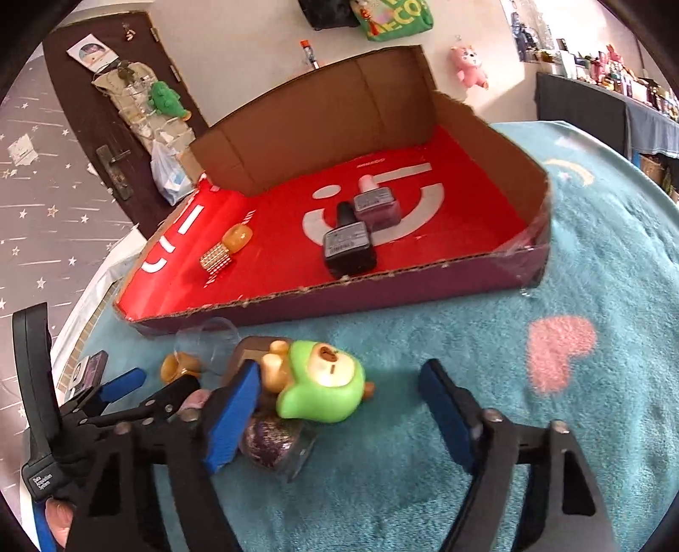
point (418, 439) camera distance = 100 mm
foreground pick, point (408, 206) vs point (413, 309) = Point (413, 309)
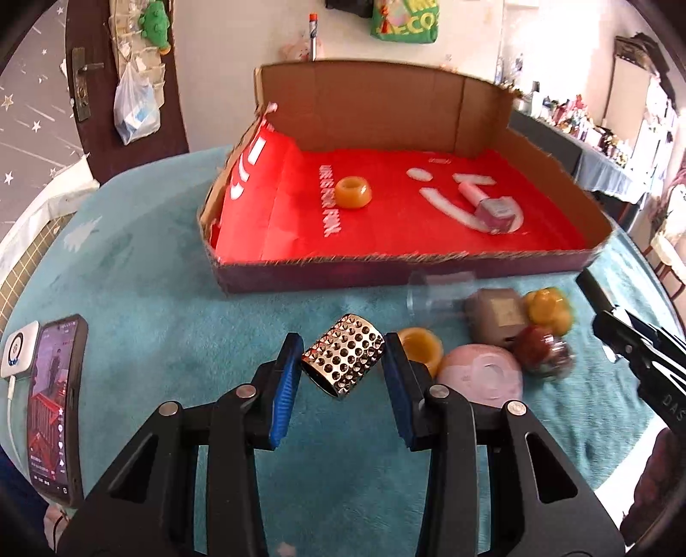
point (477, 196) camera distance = 254 mm
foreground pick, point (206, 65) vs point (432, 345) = Point (432, 345)
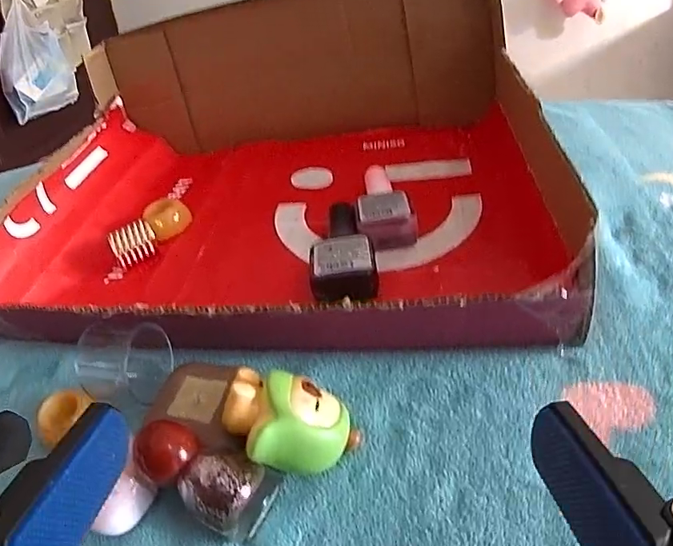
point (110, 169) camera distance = 397 mm
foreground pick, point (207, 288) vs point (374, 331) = Point (374, 331)
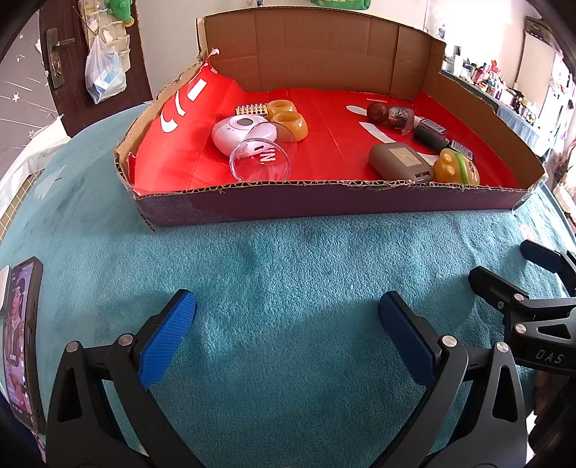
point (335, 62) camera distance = 254 mm
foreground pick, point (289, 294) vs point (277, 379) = Point (277, 379)
